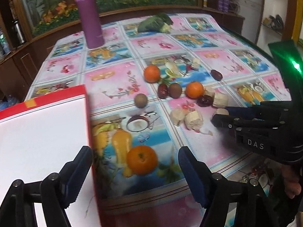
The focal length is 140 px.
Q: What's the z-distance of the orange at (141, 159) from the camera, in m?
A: About 0.143 m from the camera.
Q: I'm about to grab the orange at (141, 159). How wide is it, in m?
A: About 0.035 m across.
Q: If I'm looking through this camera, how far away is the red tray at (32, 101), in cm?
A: I'd say 22.6 cm.
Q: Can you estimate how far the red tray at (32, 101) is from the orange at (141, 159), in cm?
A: Just about 23.5 cm.
